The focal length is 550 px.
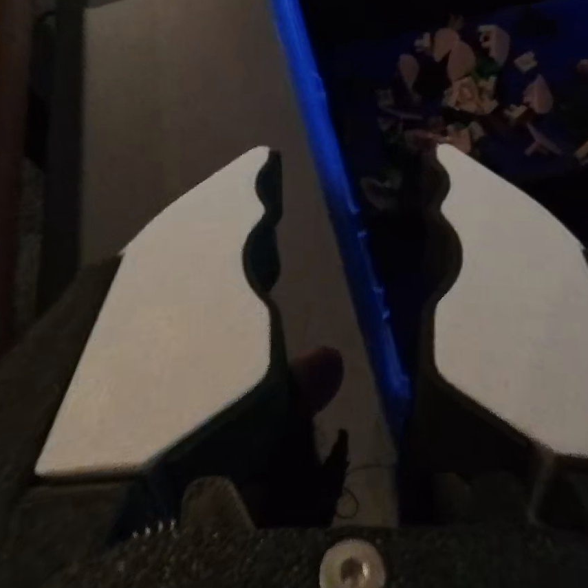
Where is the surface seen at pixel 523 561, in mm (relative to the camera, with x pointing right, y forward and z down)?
(21, 54, 23)

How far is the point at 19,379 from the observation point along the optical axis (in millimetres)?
81

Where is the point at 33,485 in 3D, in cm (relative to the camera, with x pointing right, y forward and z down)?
(-2.8, 7.0, 2.0)

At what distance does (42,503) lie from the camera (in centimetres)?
6.8

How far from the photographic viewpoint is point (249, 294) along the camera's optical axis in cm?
8.7

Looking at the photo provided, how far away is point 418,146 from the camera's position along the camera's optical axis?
23.0cm

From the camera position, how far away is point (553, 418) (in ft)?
0.22

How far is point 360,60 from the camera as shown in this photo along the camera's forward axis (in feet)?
0.80

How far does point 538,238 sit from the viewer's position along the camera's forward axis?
91 millimetres

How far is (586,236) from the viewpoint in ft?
0.70

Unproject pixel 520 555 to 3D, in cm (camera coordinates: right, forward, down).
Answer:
(2.1, 5.4, 2.3)

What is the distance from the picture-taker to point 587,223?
211 mm
